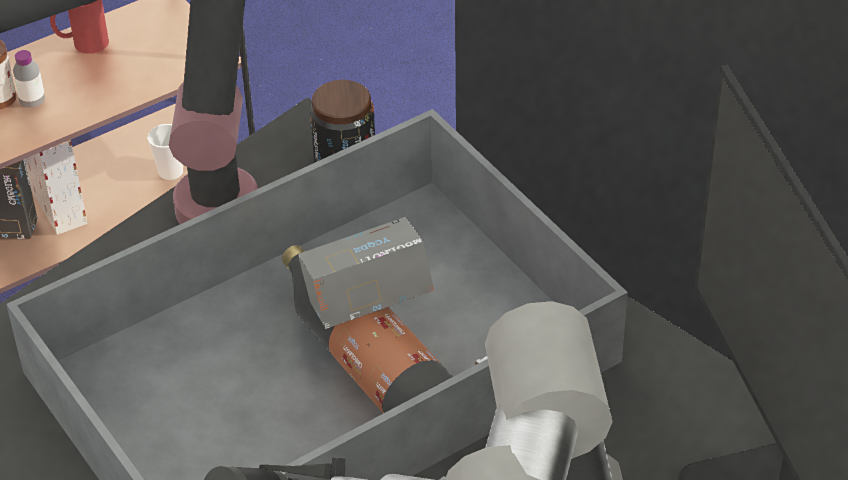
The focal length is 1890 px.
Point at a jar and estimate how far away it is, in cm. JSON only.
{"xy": [340, 117], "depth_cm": 243.8}
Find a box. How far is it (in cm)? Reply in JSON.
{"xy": [366, 272], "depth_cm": 217.6}
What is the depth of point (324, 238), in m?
2.431
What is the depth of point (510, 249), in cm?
238.5
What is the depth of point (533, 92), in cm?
280.1
